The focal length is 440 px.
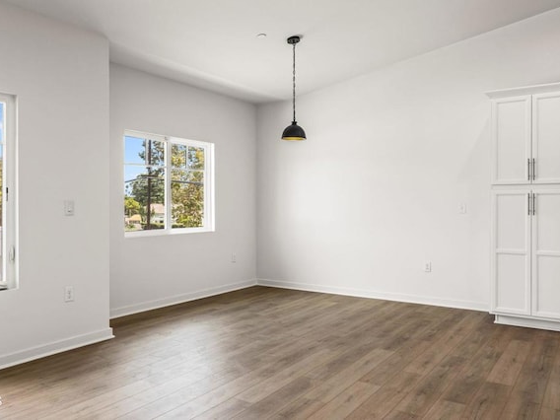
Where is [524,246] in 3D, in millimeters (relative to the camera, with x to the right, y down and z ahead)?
(2492, 378, 4571)

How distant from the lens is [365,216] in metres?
6.18

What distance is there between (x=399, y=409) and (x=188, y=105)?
460 centimetres

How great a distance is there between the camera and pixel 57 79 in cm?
387

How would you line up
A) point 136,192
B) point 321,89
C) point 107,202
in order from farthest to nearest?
point 321,89 > point 136,192 > point 107,202

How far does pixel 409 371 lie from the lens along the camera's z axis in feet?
11.1

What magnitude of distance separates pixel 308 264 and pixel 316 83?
2661 millimetres

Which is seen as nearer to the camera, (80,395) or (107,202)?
(80,395)

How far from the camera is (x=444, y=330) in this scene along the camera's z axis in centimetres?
449

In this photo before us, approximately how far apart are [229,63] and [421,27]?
220cm

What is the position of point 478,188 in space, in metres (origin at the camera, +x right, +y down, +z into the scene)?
(2.38, -0.25, 5.36)

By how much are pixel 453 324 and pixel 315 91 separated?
378 centimetres

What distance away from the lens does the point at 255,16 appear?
415cm

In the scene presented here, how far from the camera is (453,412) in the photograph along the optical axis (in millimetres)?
2697

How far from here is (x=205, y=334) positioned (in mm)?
4336

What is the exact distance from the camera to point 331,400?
2861 millimetres

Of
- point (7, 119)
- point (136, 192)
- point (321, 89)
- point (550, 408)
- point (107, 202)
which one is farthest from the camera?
point (321, 89)

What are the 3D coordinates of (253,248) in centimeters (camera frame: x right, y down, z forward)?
(-42, 63, 721)

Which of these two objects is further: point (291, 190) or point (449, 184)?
point (291, 190)

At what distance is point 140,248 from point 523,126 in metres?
4.42

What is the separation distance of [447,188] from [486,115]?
0.96 m

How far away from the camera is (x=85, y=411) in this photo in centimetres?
268
